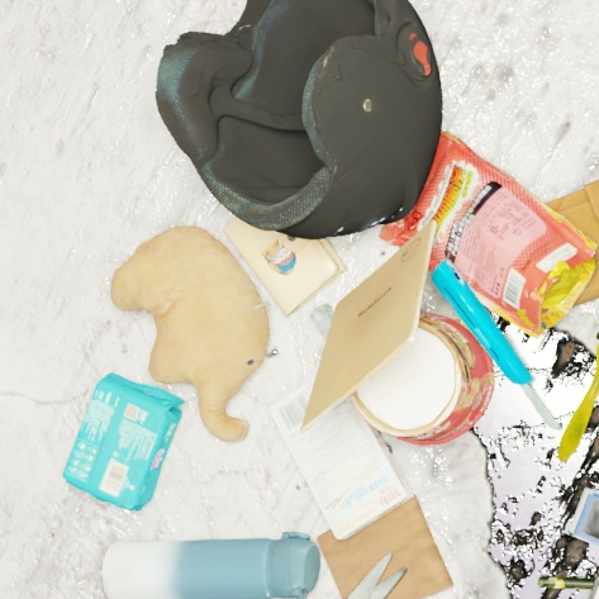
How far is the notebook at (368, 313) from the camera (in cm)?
107.2
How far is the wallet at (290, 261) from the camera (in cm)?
119.1
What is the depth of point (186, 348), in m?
1.145
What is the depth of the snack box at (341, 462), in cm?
116.8
